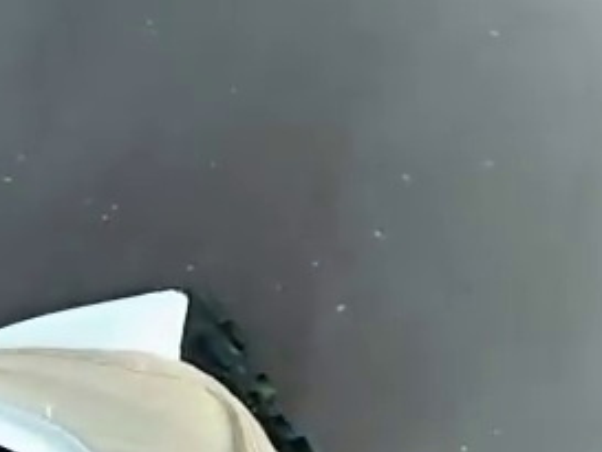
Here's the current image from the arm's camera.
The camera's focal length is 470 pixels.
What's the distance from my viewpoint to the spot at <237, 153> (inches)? roughly 5.9 in
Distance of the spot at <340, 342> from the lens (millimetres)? roughly 150 mm
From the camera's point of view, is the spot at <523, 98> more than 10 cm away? yes
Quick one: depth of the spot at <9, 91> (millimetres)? roughly 136 mm
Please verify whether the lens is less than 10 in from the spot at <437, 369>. yes
